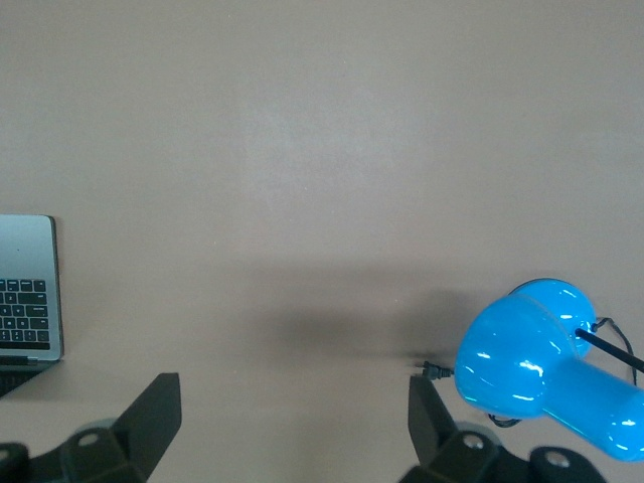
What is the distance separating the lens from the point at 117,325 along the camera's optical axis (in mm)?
563

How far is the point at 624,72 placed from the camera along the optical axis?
1.679 feet

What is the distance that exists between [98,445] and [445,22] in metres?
0.57

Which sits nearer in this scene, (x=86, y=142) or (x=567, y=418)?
(x=567, y=418)

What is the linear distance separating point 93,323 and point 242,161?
0.32 m

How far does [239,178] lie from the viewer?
535mm

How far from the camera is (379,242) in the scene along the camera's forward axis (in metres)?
0.54

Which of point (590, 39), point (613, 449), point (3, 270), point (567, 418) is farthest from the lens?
point (3, 270)

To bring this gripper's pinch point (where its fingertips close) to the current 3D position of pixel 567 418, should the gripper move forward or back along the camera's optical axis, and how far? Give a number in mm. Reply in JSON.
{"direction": "forward", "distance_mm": 126}

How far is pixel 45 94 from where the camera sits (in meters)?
0.53

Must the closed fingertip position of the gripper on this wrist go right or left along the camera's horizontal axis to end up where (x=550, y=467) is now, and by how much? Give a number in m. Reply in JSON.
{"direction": "right", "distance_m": 0.065}

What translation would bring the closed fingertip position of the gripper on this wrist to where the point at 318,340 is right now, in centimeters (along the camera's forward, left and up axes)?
(39.8, -0.2, -8.1)

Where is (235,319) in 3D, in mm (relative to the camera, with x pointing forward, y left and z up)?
(559, 127, -110)

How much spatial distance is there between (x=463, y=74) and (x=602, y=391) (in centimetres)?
40.8

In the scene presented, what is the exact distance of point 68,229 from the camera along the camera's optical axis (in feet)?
1.79

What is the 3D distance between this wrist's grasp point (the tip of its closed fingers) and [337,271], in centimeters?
38.7

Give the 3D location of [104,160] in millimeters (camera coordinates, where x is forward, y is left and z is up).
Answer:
(534, 305, 114)

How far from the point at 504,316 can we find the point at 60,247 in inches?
22.68

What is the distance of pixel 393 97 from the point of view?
0.52m

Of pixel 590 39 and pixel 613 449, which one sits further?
pixel 590 39

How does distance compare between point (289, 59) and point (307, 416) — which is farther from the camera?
point (307, 416)

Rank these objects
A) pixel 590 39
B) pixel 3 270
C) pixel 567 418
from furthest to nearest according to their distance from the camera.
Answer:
pixel 3 270 → pixel 590 39 → pixel 567 418

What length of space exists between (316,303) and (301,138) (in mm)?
230

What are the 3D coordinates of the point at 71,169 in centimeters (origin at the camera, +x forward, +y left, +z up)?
(53.6, 35.1, 10.2)

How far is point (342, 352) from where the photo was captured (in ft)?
1.85

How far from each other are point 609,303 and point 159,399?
2.048 ft

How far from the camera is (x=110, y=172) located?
53.6cm
